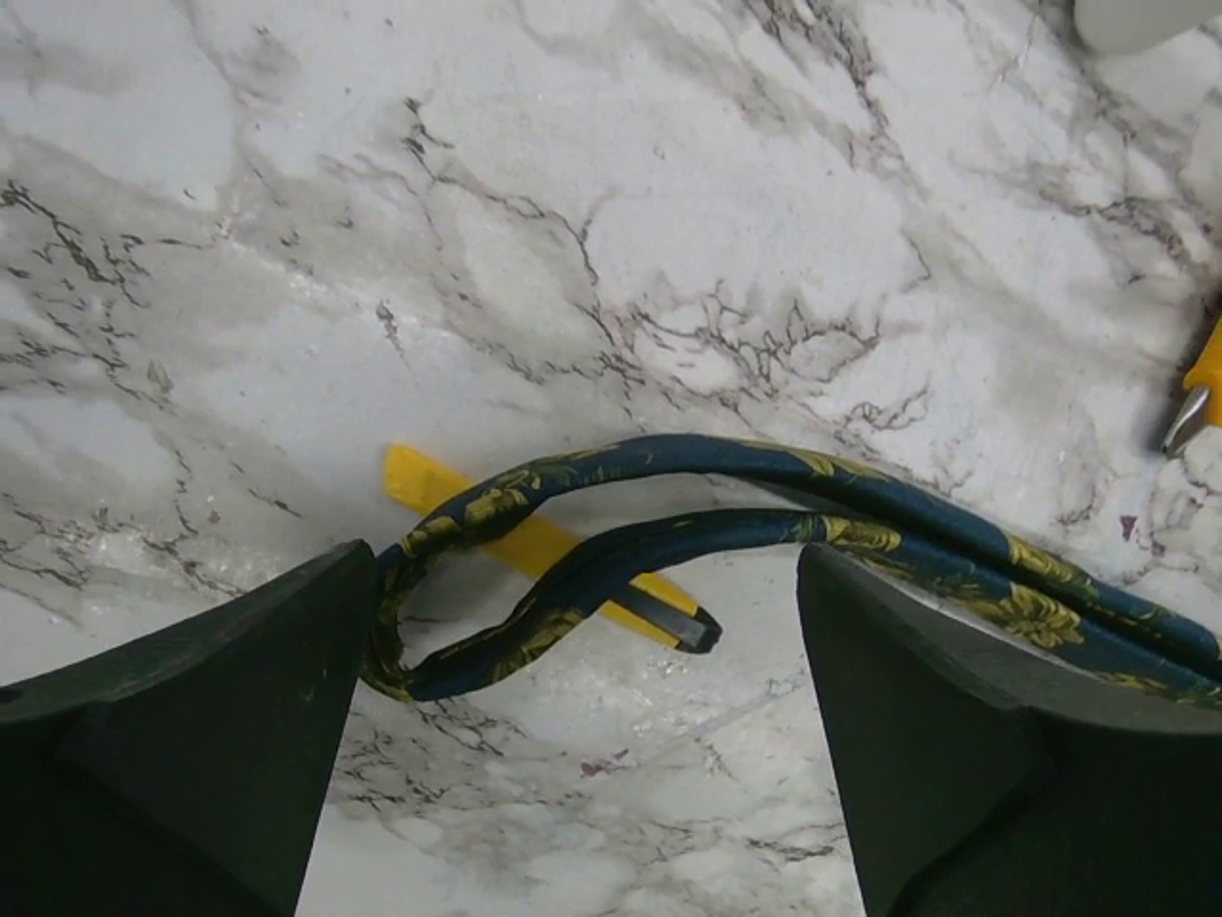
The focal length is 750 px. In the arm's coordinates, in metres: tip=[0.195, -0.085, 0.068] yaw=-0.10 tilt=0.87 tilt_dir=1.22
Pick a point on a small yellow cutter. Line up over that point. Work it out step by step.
Small yellow cutter: at (652, 606)
Going straight down, the gripper lands at: (534, 530)
Offset right in the image ≈ 0.030 m
Offset up in the image ≈ -0.021 m
Image right, in the arm's axes = (cos(yaw), sin(yaw)) = (cos(-0.10), sin(-0.10)) = (0.995, -0.100)
Image up, in the arm's axes = (-sin(yaw), cos(yaw)) = (0.100, 0.995)
Move = offset right × image right + offset up × image up = 0.030 × (0.995, -0.100) + (-0.021) × (0.100, 0.995) = (0.028, -0.024) m
Target = tip + move = (0.195, -0.085) + (0.028, -0.024) = (0.223, -0.109) m
Length of the move = √(0.028² + (-0.024)²) = 0.037 m
Already lined up (within 0.02 m)? 0.037 ≥ 0.02, so no
